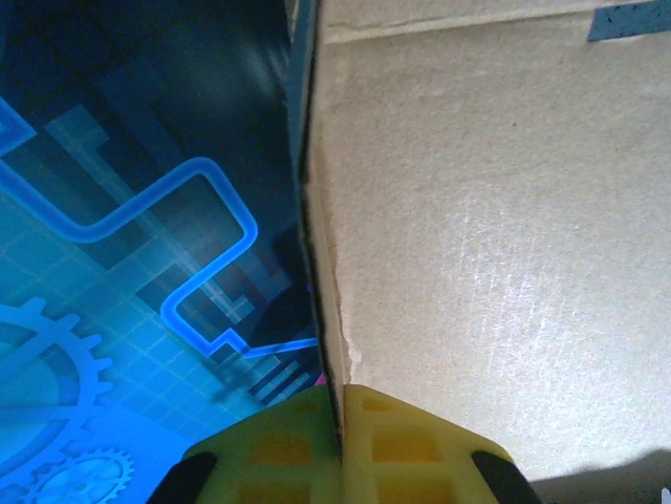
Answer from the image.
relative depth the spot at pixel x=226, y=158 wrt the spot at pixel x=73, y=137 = 0.087 meters
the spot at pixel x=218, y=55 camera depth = 0.362 meters
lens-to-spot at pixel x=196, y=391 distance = 0.557 meters
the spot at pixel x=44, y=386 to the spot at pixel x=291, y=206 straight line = 0.326 meters
